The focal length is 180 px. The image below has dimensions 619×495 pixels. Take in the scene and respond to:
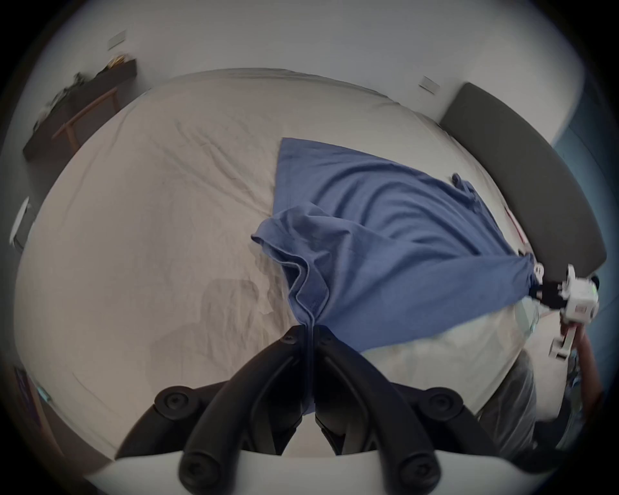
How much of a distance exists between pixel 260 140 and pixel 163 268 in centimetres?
26.8

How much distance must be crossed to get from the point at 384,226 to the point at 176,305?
26.2 centimetres

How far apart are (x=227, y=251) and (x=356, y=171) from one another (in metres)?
0.238

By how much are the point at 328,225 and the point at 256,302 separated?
0.107 metres

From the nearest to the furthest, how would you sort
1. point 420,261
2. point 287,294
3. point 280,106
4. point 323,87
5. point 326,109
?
point 287,294, point 420,261, point 280,106, point 326,109, point 323,87

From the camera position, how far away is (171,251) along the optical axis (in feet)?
0.534

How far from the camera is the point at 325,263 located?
0.177m

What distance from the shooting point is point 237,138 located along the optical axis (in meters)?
0.281

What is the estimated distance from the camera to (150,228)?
0.546 ft

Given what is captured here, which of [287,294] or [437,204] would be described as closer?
[287,294]

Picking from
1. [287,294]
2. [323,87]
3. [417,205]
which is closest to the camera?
[287,294]

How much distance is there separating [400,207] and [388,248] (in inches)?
3.89

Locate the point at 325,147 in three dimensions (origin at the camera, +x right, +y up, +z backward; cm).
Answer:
(2.9, 19.0, -31.2)

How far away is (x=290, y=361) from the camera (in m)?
0.071

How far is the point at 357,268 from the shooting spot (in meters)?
0.180

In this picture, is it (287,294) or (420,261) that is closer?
(287,294)

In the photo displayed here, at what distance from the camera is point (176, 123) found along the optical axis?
0.281 metres

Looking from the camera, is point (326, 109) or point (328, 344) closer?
point (328, 344)

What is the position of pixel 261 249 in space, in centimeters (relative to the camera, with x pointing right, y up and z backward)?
(-5.2, -0.1, -19.1)

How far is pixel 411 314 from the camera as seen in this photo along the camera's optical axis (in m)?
0.180

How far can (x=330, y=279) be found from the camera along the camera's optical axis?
0.166 m

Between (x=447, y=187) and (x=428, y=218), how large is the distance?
161mm

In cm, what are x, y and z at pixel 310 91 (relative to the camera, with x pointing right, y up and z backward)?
(0.2, 61.2, -54.0)
